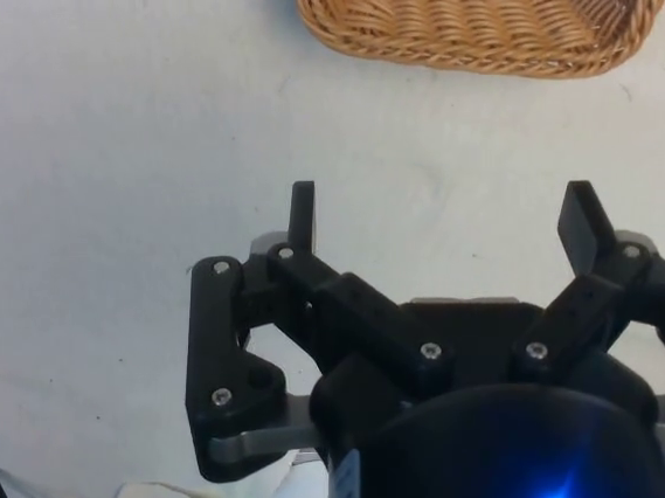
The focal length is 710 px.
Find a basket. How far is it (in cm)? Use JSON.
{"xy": [525, 37], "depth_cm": 40.3}
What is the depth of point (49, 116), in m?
0.481
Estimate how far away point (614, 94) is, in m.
0.480
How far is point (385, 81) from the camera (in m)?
0.469
